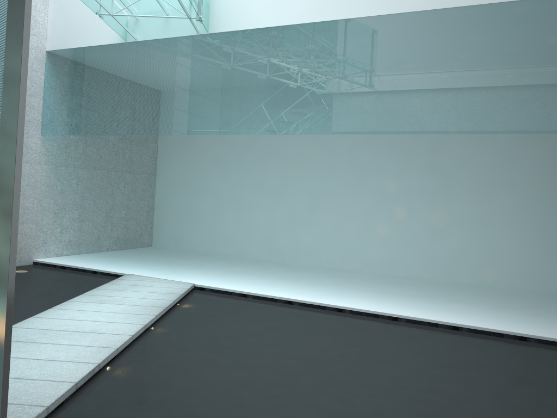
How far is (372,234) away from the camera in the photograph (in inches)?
261

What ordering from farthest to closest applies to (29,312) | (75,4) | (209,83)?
(75,4)
(209,83)
(29,312)

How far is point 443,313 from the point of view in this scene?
4.34 meters

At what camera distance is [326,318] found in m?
4.15

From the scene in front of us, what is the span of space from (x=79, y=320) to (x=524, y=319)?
371cm

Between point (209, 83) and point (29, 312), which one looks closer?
point (29, 312)

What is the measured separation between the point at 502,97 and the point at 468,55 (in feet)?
1.48

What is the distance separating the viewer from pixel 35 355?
2.71m

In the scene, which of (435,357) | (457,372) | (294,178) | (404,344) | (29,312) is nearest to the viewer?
(457,372)

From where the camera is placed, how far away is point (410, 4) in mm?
4232

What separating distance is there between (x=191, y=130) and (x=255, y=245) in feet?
8.91

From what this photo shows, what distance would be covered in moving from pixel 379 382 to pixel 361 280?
3.22 meters

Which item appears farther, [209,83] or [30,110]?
[30,110]

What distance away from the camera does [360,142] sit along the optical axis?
6.73 m

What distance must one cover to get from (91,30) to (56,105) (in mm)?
1028

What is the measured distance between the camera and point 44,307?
13.1 feet

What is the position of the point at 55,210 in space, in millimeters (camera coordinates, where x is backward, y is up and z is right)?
(-6365, -239, -2941)

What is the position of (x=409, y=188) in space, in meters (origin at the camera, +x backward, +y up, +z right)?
(-6.43, 0.05, 1.75)

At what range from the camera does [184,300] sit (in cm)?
453

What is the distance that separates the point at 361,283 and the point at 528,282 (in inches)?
80.7

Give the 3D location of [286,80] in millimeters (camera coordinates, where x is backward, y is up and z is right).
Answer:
(-4710, 1094, 82)

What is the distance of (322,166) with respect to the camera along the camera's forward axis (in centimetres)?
695

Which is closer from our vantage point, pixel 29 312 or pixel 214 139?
pixel 29 312
